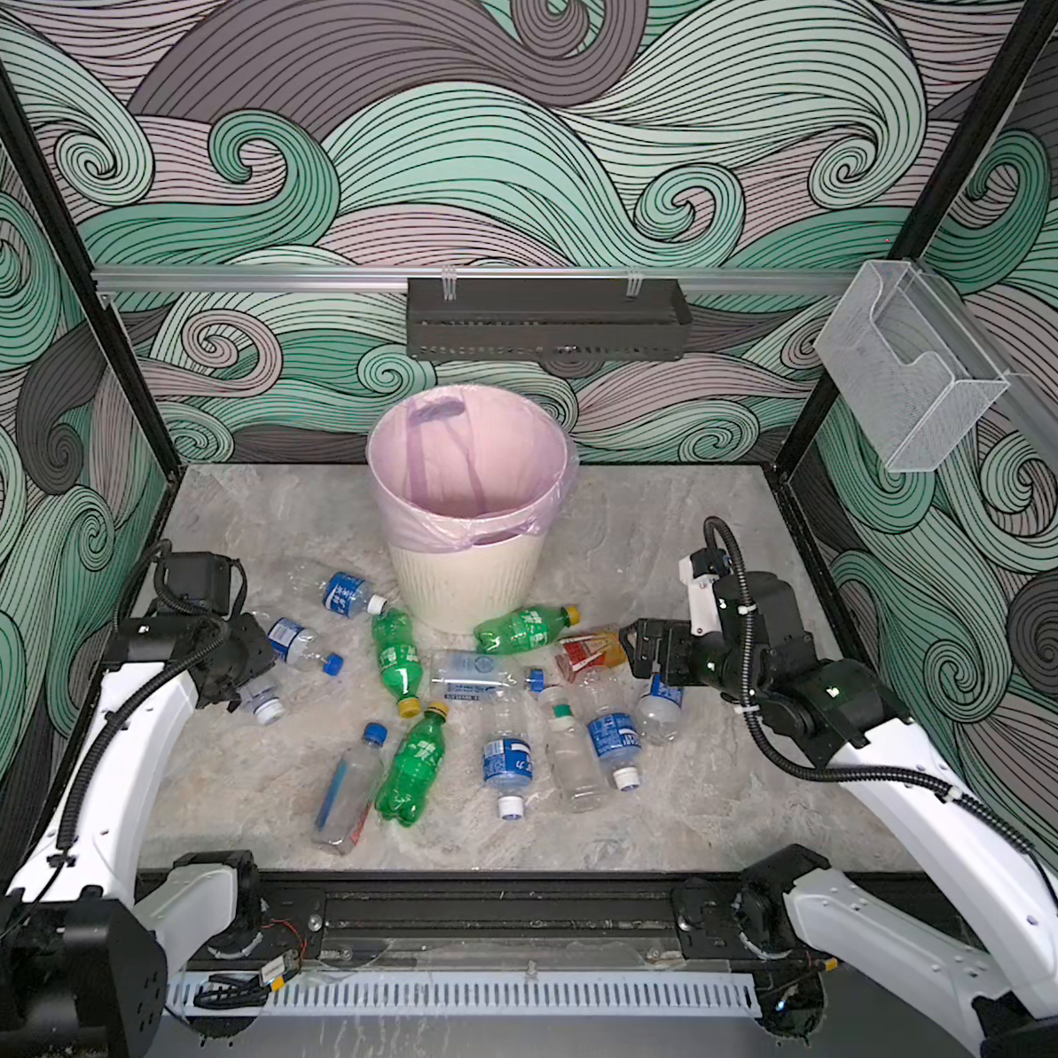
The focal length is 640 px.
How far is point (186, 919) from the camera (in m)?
0.550
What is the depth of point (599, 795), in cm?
81.7
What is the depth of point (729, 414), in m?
1.192
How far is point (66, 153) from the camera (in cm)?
85.1
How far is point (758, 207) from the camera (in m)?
0.905
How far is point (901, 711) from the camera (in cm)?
50.6
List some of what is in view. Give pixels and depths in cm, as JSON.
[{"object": "clear bottle blue red insert", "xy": [346, 803], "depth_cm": 84.1}, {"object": "green soda bottle", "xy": [417, 764], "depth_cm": 81.2}, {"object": "clear bottle green cap", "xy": [576, 772], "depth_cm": 86.9}, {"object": "cream ribbed waste bin", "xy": [450, 592], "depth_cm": 90.5}, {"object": "white slotted cable duct", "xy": [285, 995], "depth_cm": 71.0}, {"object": "green soda bottle by bin", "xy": [527, 627], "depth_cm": 94.6}]
